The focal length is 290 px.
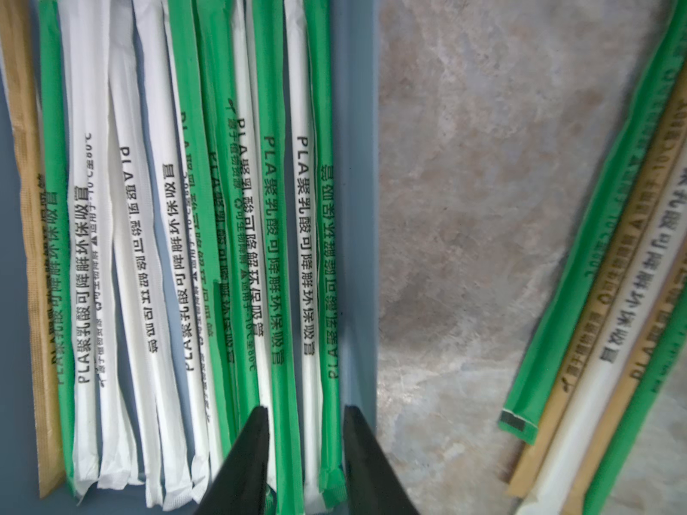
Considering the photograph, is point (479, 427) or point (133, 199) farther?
point (479, 427)

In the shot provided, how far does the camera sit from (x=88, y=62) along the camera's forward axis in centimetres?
11.0

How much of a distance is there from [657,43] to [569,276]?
8.6 centimetres

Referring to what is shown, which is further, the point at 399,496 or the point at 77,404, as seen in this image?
the point at 77,404

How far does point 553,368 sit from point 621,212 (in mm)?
65

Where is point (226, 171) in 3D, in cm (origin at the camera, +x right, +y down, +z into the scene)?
(-5.1, -3.5, 12.0)

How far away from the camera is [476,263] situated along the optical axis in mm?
133

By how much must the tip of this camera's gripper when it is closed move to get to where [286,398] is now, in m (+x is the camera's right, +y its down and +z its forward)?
(-0.019, 0.011, 0.039)

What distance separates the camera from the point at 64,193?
11.9 cm

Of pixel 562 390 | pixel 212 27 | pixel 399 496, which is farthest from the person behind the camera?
pixel 562 390

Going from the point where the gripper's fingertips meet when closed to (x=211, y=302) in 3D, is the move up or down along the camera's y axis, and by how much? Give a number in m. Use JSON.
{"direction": "up", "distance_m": 0.032}

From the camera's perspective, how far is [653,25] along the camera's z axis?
0.393ft

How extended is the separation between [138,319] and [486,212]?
0.163m

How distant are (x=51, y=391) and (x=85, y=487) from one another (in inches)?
2.02

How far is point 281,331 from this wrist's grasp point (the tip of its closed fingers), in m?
0.046

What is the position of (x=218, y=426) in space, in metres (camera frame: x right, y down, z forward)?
(-0.060, 0.076, 0.134)

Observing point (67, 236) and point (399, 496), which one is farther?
point (67, 236)

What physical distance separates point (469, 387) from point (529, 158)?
0.097 metres

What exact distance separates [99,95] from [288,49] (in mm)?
81

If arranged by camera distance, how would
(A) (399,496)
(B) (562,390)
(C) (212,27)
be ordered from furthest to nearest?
(B) (562,390) → (C) (212,27) → (A) (399,496)

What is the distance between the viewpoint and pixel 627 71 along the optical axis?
0.122 metres

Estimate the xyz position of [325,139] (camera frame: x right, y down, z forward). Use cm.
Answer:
(-0.8, -4.7, 12.3)

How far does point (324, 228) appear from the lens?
129 millimetres

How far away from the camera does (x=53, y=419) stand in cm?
13.1

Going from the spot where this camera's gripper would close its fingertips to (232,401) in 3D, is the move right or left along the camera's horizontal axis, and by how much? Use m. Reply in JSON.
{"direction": "left", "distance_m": 0.045}

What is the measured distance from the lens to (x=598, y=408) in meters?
0.133

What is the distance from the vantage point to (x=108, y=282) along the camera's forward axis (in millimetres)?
125
